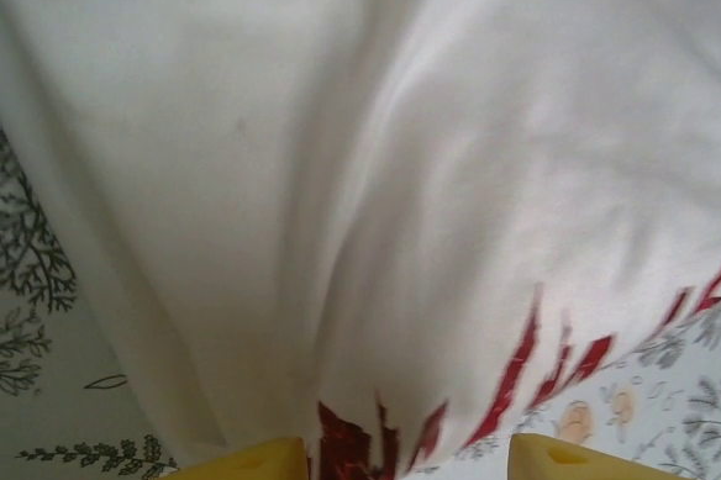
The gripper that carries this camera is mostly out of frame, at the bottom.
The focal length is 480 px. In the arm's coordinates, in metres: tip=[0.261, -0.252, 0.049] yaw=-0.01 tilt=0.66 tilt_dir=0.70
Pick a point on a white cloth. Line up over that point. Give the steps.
White cloth: at (319, 193)
Where the gripper would land: (369, 431)
Error right in the picture ~ -0.008 m
Error up in the picture ~ 0.054 m
Picture right, in the arm's axes = (cos(yaw), sin(yaw)) = (cos(-0.01), sin(-0.01)) = (1.000, -0.010)
Picture up, in the arm's axes = (-sin(yaw), cos(yaw)) = (0.010, 1.000)
Move = error right * picture right + error up * picture up = -0.008 * (1.000, -0.010) + 0.054 * (0.010, 1.000) = (-0.007, 0.054) m
Goal = tip + move = (0.261, -0.252) + (-0.007, 0.054) = (0.254, -0.198) m
Length of the move = sqrt((-0.007)**2 + 0.054**2) = 0.054 m
Lined up to begin with (within 0.02 m)? 0.054 >= 0.02, so no
